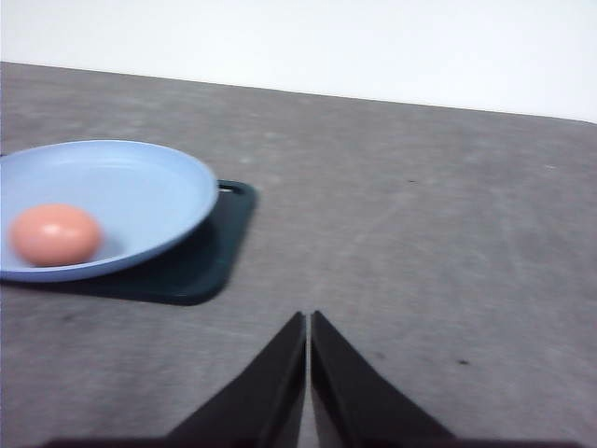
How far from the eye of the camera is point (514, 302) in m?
0.320

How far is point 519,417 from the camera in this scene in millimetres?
239

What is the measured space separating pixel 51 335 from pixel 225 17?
557 mm

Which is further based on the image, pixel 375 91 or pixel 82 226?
pixel 375 91

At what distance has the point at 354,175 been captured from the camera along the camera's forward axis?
47.4cm

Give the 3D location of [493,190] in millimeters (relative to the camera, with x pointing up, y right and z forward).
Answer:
(36, 210, 476)

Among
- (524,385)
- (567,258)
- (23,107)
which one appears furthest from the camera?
(23,107)

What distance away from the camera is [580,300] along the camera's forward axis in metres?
0.330

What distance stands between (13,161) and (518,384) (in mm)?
422

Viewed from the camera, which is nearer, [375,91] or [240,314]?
[240,314]

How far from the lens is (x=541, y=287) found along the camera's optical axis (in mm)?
338

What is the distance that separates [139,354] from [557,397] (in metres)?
0.250

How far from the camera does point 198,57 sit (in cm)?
68.9

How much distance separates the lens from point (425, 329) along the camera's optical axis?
0.288 meters

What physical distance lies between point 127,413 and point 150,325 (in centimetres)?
6.0

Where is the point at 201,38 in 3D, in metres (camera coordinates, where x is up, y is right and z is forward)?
(0.292, -0.166, 0.673)

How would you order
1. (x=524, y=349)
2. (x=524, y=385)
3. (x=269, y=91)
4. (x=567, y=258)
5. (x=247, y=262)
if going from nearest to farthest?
(x=524, y=385) < (x=524, y=349) < (x=247, y=262) < (x=567, y=258) < (x=269, y=91)

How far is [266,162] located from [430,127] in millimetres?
290

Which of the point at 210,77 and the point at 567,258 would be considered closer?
the point at 567,258

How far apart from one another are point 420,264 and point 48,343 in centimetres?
26.8

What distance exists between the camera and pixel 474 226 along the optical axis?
0.407m

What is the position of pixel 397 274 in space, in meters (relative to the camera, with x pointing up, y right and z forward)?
(-0.041, 0.072, 0.335)

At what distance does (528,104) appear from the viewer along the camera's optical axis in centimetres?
72.1
